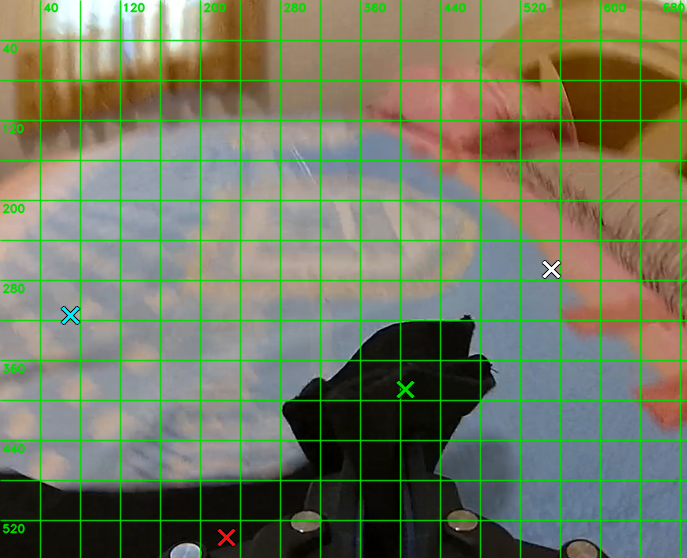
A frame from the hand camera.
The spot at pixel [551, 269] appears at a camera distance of 0.401 m.
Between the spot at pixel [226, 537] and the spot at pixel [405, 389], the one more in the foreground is the spot at pixel [405, 389].
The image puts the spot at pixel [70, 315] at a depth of 0.322 m.
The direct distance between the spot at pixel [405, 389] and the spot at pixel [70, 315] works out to 0.361 m.
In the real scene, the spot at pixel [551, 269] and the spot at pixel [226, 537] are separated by 0.410 m, point to point.
